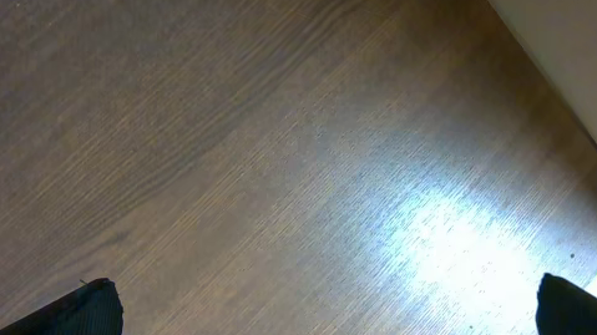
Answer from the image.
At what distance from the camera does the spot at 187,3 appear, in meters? around 0.322 m
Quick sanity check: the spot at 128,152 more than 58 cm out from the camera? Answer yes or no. no
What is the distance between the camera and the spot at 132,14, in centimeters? around 31.5 cm
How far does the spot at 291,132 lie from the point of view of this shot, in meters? around 0.349 m
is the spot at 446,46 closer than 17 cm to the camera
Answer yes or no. no
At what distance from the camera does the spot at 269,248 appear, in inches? around 14.0 in
